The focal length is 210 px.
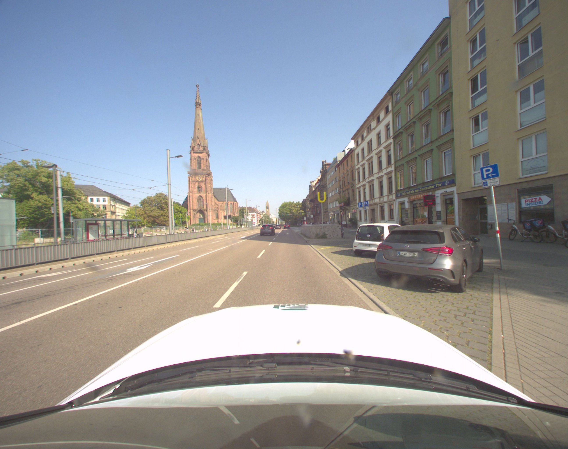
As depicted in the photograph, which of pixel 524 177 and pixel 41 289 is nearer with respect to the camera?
pixel 41 289

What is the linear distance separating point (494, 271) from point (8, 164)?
90.6 m

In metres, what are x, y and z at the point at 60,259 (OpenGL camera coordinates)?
(-11.01, -1.71, -10.27)

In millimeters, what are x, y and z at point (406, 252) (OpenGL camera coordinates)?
(2658, -655, -4753)

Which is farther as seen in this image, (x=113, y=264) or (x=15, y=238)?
(x=15, y=238)

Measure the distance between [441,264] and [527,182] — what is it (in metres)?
13.1

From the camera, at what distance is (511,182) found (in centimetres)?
1256

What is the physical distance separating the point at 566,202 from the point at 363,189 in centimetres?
2679

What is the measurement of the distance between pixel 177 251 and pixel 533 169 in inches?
834

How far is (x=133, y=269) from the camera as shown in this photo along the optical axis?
8067mm

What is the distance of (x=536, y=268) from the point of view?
620 centimetres

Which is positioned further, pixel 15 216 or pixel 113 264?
pixel 15 216

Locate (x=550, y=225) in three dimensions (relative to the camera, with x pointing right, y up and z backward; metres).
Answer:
(12.88, -0.11, -10.44)

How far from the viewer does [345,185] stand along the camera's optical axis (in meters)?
46.8

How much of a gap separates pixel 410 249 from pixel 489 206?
14265mm

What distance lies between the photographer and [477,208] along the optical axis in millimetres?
16161

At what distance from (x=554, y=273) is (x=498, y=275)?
1.40 meters

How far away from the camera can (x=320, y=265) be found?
7.68 metres

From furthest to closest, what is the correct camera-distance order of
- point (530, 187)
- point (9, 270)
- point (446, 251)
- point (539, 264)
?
point (530, 187) > point (9, 270) > point (539, 264) > point (446, 251)

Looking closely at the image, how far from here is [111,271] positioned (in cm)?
771

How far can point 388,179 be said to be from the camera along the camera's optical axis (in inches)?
1095

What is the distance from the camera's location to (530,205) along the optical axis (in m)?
11.8

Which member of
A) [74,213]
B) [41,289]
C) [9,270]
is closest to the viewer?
[41,289]
